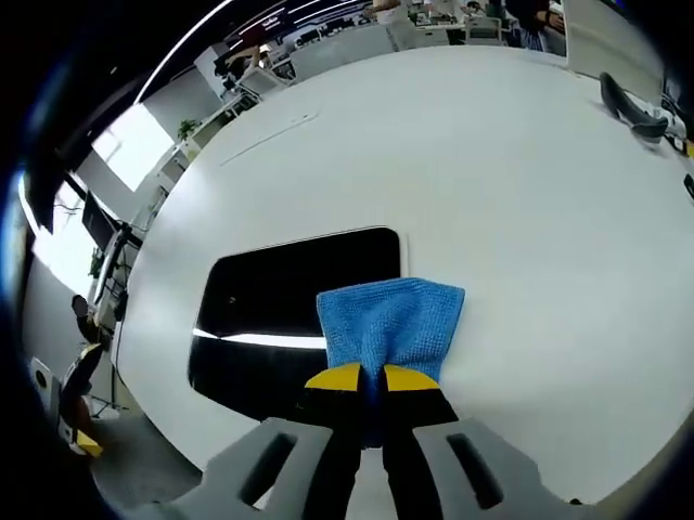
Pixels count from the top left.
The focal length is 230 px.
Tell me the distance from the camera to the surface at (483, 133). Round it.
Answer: I'd say 21 cm.
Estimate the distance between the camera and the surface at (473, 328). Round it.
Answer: 13 cm, roughly.
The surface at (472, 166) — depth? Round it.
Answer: 19 cm.
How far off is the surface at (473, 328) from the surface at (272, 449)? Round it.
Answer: It comes to 13 cm.
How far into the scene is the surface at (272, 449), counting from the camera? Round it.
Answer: 5 cm.
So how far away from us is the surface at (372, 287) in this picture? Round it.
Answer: Depth: 12 cm.
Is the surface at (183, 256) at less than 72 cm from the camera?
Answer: yes
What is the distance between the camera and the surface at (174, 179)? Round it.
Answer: Estimated at 361 cm.
